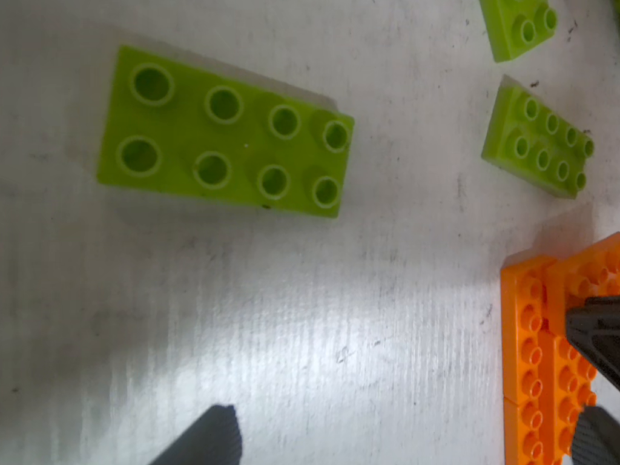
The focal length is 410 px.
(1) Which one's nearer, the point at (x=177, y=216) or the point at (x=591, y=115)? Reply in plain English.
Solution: The point at (x=177, y=216), it seems.
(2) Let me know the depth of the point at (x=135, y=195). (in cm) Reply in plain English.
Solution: Its depth is about 11.9 centimeters.
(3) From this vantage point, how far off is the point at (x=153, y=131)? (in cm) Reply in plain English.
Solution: 10.8 centimeters or so.
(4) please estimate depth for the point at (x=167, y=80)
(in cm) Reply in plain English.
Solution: 10.5 centimeters from the camera.
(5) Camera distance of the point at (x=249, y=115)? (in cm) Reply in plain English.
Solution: The depth is 11.5 centimeters.
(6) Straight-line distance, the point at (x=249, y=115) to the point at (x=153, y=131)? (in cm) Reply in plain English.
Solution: Somewhere around 2.3 centimeters.
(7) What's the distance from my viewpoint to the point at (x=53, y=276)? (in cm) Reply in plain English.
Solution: I'd estimate 11.7 centimeters.
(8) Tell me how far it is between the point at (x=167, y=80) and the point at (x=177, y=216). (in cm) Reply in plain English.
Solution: Straight line: 3.5 centimeters.
